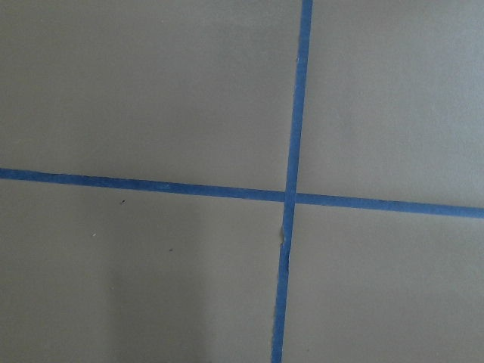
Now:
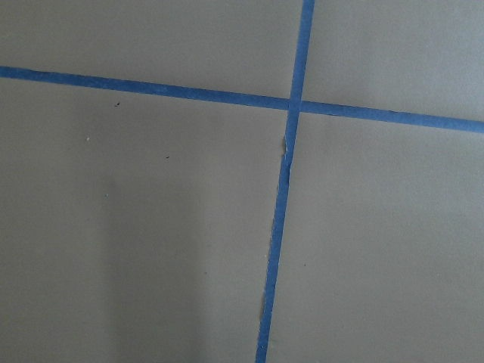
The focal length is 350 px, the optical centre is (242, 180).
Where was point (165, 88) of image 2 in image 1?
[168, 185]
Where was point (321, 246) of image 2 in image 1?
[322, 332]
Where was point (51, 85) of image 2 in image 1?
[59, 185]
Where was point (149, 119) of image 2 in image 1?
[153, 215]
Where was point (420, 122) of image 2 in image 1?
[409, 209]
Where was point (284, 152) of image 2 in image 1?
[282, 241]
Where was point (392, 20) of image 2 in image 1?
[376, 118]
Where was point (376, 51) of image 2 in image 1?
[363, 146]
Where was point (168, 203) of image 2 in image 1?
[172, 295]
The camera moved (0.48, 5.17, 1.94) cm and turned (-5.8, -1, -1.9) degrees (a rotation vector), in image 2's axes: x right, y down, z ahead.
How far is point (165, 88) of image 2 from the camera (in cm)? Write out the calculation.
Match in image 1: (168, 185)
Lens distortion: small
Corrected for the turn = (168, 185) rotated by (5.8, 1, 1.9) degrees = (175, 147)
Shift in y = 147 - 88 = 59 px
Pixels from centre = 147 - 180 = -33 px
Depth = (focal length · move down - pixels from centre · move ahead) / shift = (350 · 5.17 - (-33) · 1.94) / 59 = (1809.5 - (-64.02)) / 59 = 1873.52 / 59 = 31.8 cm
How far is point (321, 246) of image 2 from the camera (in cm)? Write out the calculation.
Match in image 1: (322, 332)
Lens distortion: small
Corrected for the turn = (322, 332) rotated by (5.8, 1, 1.9) degrees = (321, 295)
Shift in y = 295 - 246 = 49 px
Pixels from centre = 295 - 180 = 115 px
Depth = (focal length · move down - pixels from centre · move ahead) / shift = (350 · 5.17 - 115 · 1.94) / 49 = (1809.5 - 223.1) / 49 = 1586.4 / 49 = 32.4 cm
